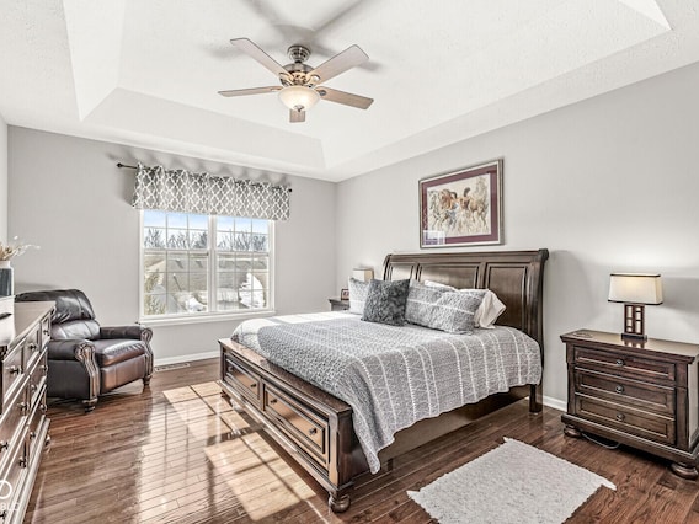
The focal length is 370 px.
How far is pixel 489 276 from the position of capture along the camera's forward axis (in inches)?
150

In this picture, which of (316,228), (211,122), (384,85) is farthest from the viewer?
(316,228)

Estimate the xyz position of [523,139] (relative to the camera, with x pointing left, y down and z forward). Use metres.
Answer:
(-1.70, -1.20, 3.68)

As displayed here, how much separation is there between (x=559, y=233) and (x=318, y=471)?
2858 mm

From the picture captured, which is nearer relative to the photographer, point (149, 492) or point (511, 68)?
point (149, 492)

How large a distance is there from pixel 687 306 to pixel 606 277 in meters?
0.54

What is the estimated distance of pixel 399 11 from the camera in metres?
2.62

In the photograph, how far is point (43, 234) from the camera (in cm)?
394

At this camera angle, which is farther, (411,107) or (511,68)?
(411,107)

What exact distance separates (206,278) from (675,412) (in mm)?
4888

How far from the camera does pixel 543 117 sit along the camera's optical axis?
3535 millimetres

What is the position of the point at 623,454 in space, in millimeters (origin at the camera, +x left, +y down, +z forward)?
(-1883, 1327, 2611)

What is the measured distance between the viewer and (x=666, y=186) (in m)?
2.82

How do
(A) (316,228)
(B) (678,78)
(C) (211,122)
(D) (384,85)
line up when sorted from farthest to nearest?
(A) (316,228)
(C) (211,122)
(D) (384,85)
(B) (678,78)

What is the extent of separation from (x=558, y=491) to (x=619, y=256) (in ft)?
6.21

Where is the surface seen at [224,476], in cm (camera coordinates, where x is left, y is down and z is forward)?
(78, 133, 229)

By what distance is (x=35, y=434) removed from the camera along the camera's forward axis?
2165 mm

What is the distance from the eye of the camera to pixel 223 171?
5.12m

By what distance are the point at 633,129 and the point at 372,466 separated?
10.4 ft

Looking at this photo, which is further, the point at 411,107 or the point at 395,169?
the point at 395,169

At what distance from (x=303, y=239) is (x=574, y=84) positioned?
158 inches

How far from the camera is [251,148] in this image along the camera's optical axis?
4.69m

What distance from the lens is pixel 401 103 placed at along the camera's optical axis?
154 inches
